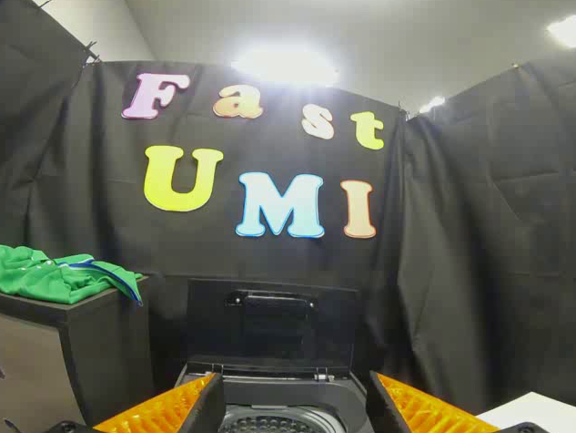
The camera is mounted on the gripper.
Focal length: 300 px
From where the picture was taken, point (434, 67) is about 2.05 meters away.
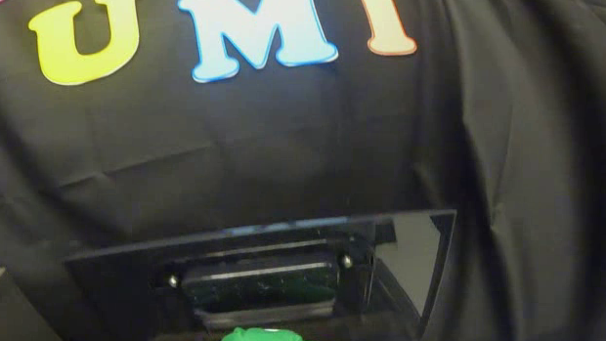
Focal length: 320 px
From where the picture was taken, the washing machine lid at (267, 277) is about 0.24 meters away.
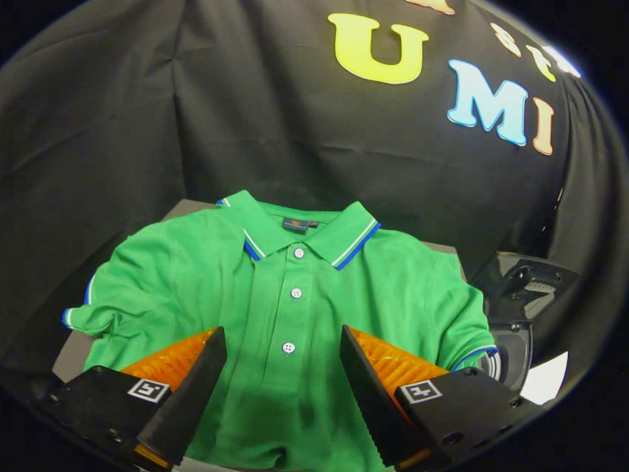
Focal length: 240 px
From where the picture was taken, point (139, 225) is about 0.58 meters away.
